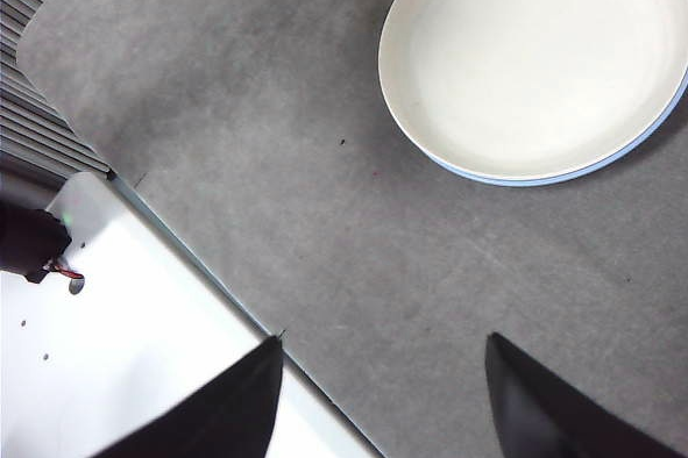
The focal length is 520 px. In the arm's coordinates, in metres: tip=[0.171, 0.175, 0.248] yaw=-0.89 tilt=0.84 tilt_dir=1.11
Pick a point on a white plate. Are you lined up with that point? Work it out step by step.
White plate: pixel (541, 59)
Spot straight below the gripper: (537, 402)
Offset right in the image ≈ 0.027 m
Offset up in the image ≈ 0.228 m
Image right, in the arm's axes = (cos(yaw), sin(yaw)) = (cos(-0.89), sin(-0.89)) = (0.629, -0.777)
Image up, in the arm's axes = (-sin(yaw), cos(yaw)) = (0.777, 0.629)
Move = offset right · image right + offset up · image up = 0.027 · (0.629, -0.777) + 0.228 · (0.777, 0.629) = (0.194, 0.122) m
New position = tip + move = (0.171, 0.175) + (0.194, 0.122) = (0.365, 0.297) m
Distance to move = √(0.194² + 0.122²) = 0.229 m
Lined up (within 0.02 m)? 0.229 ≥ 0.02, so no
